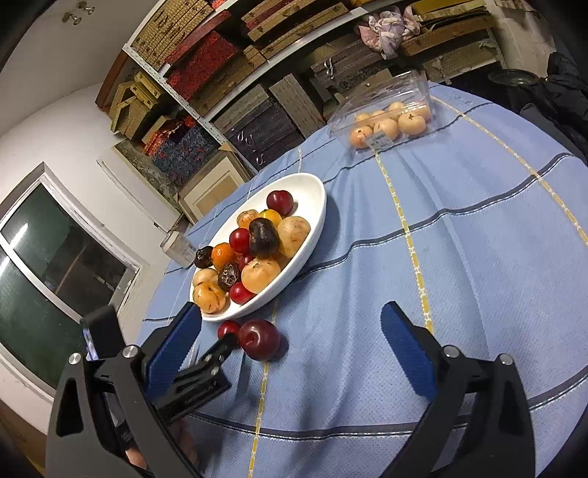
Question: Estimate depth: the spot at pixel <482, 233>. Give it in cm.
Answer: Approx. 13 centimetres

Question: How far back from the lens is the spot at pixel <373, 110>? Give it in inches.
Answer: Approx. 12 inches

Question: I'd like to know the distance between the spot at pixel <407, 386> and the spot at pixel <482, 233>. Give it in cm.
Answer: Approx. 13 centimetres

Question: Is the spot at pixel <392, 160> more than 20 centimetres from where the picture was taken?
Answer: Yes

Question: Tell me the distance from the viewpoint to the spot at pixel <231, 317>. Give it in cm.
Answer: Approx. 23 centimetres

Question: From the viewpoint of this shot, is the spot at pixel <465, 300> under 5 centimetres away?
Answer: No

